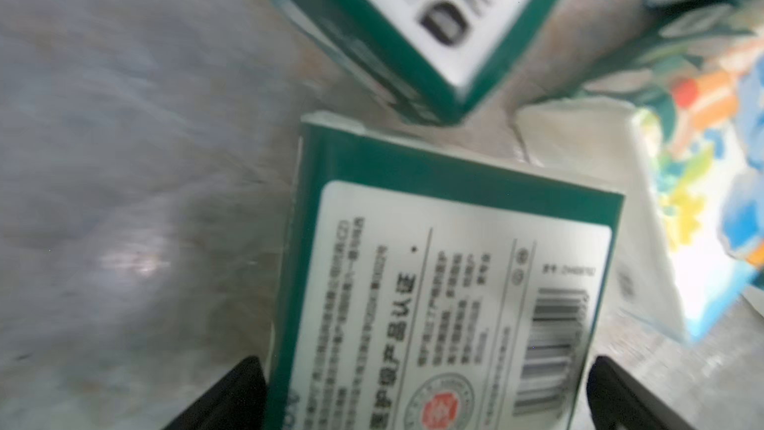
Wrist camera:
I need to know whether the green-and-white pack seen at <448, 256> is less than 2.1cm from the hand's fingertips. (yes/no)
No

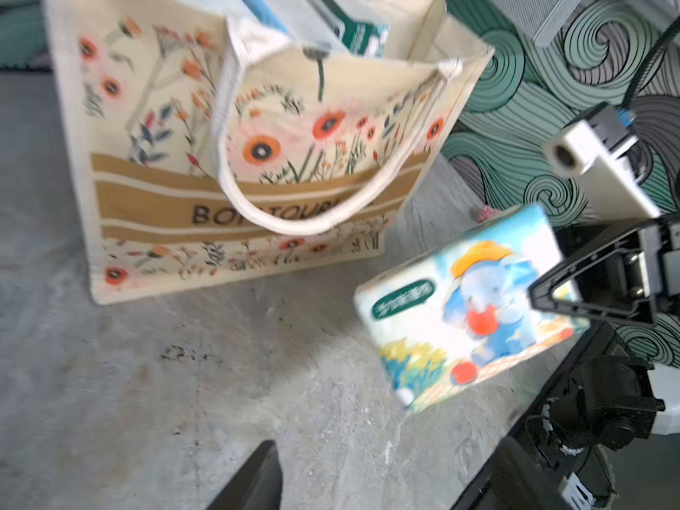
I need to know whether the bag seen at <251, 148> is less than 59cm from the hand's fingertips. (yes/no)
Yes

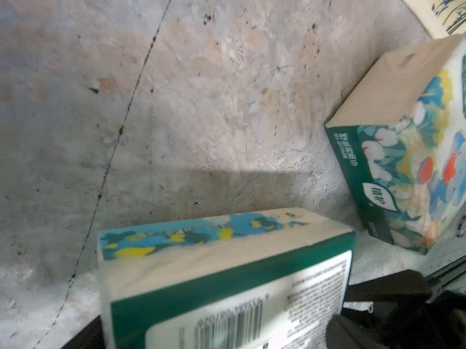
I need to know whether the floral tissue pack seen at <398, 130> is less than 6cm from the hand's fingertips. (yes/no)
No

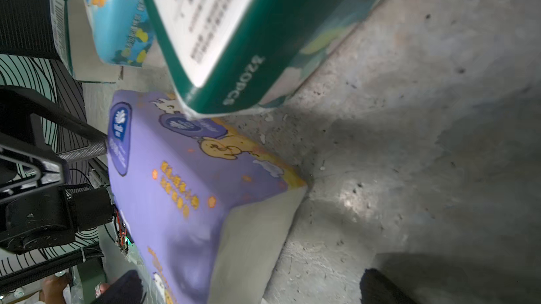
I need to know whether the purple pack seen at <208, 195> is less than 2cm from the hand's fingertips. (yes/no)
No

